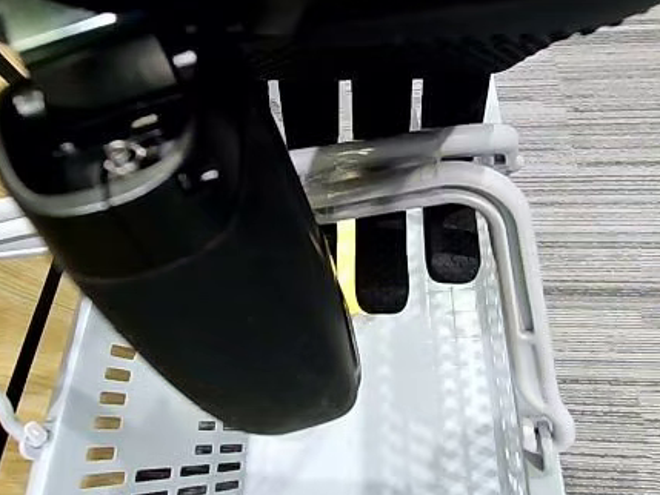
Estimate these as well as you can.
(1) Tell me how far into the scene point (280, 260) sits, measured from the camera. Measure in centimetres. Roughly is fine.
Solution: That's 7 centimetres.
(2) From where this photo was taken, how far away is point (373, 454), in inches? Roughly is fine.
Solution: Looks like 16 inches.
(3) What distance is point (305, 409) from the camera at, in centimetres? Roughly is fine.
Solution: Close to 11 centimetres.
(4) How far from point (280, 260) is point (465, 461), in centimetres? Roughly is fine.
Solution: Close to 38 centimetres.
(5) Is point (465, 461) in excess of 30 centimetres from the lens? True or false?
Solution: True.
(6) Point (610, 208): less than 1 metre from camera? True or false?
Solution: True.
